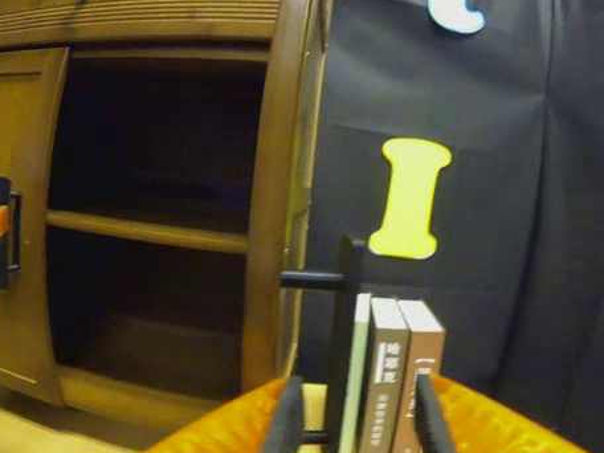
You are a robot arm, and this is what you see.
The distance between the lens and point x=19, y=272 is 45.5 cm.
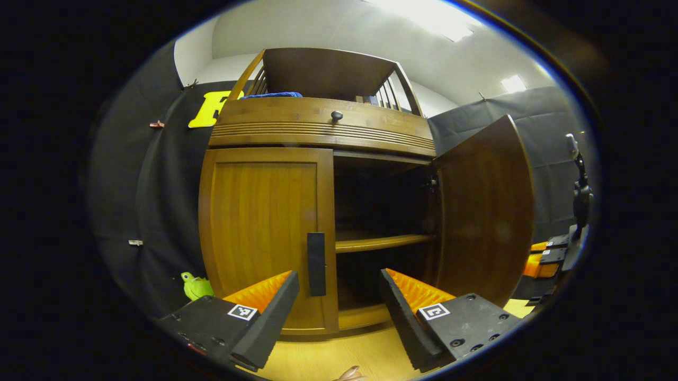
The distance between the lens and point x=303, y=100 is 34.2 cm.
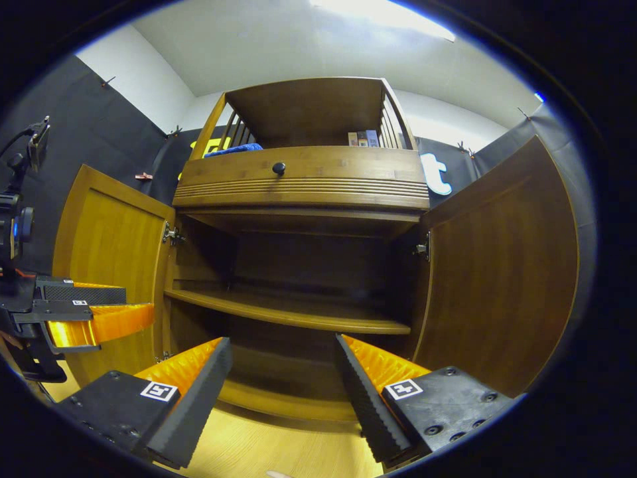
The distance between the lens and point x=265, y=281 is 70.1 cm.
